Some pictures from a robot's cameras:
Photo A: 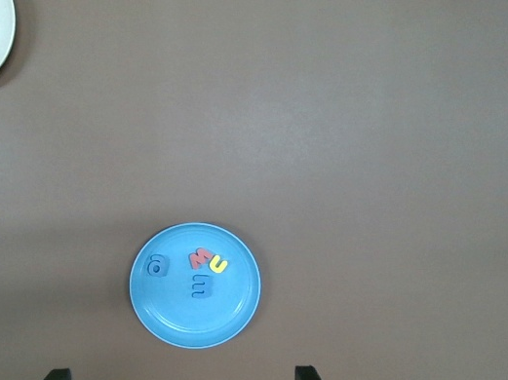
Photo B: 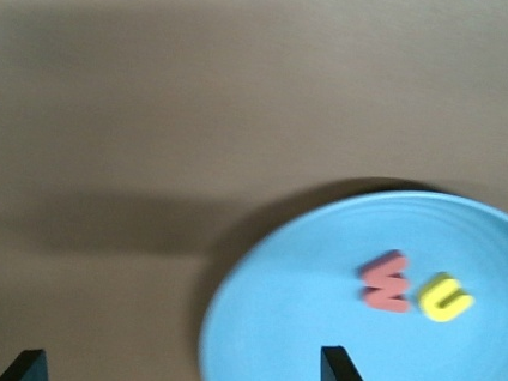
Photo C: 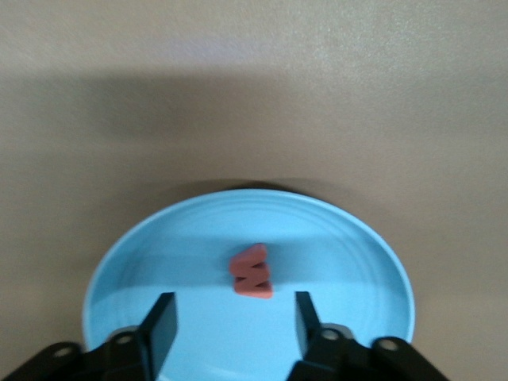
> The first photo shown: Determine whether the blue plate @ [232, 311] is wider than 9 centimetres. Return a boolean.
true
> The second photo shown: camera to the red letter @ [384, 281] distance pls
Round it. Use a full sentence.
The depth of the red letter @ [384, 281] is 25 centimetres.
